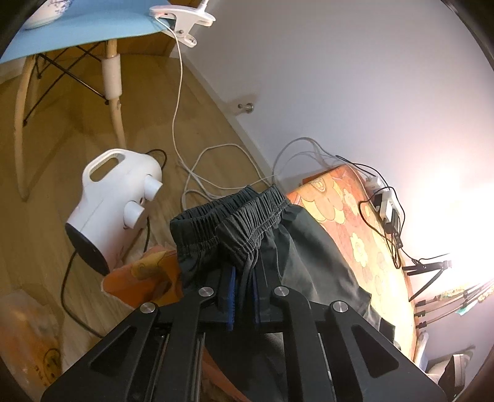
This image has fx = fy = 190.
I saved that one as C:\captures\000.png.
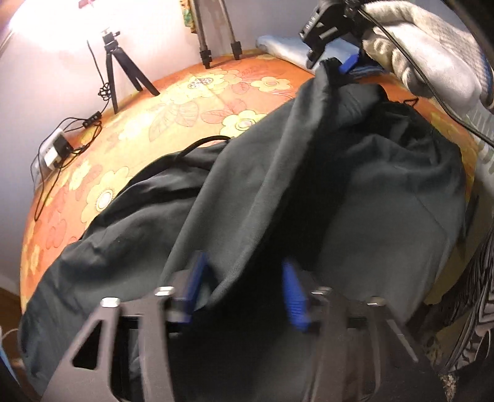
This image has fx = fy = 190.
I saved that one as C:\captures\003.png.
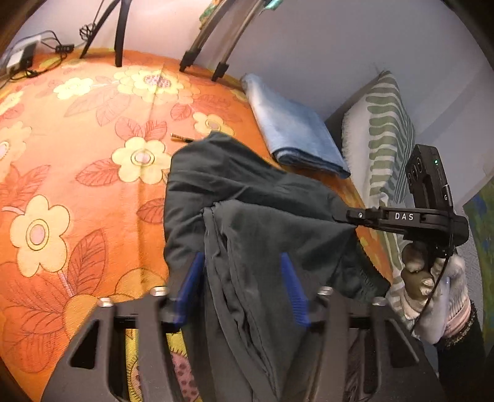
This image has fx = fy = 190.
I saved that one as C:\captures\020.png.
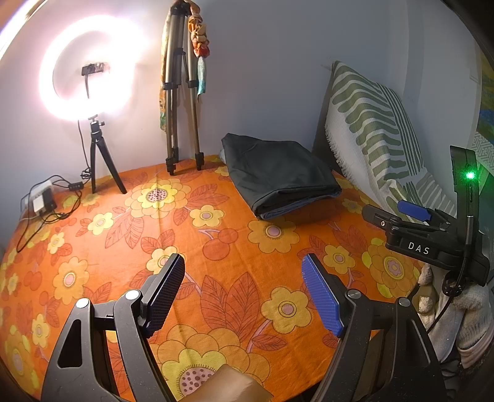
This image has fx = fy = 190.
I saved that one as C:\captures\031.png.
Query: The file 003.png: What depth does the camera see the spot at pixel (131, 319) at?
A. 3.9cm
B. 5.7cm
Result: B
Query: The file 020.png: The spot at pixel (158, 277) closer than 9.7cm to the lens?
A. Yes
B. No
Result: B
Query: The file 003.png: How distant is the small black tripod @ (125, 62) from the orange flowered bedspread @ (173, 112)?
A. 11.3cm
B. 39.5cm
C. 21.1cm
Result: C
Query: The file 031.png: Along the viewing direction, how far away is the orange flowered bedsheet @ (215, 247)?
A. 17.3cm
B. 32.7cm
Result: B
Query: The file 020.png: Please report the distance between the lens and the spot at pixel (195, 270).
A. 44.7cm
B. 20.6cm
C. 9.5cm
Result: C
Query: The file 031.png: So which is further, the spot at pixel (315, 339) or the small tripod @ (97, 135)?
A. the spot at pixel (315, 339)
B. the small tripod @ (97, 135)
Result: B
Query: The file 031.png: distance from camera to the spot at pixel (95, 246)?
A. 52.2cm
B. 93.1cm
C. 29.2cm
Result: C
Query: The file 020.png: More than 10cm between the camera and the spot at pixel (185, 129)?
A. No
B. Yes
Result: B
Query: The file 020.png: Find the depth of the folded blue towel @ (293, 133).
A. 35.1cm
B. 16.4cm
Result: A
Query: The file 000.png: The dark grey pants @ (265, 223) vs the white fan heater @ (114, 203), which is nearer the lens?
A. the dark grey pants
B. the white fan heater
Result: A
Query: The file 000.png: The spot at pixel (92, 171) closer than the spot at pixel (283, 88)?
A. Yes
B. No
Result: A
